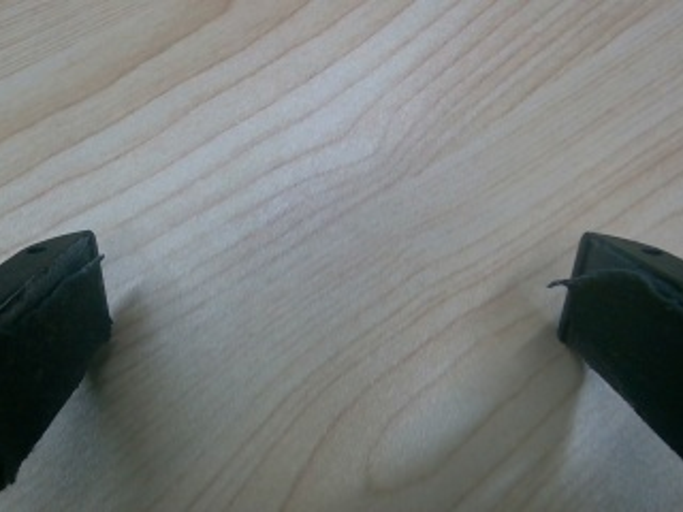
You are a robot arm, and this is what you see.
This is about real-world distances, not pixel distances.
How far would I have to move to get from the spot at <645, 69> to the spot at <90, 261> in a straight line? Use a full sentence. distance from the spot at <645, 69> to the spot at <90, 261> is roughly 0.148 metres
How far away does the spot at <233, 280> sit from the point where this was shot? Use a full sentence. Measured from the camera, the spot at <233, 280> is 0.098 metres away.
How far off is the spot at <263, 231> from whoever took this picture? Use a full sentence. The spot at <263, 231> is at a depth of 0.104 metres.
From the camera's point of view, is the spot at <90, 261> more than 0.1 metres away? No
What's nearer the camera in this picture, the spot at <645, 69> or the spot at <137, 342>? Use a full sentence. Of the two, the spot at <645, 69> and the spot at <137, 342>, the one nearest the camera is the spot at <137, 342>.
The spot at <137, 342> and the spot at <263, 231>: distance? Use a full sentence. The segment joining the spot at <137, 342> and the spot at <263, 231> has a length of 0.036 metres.
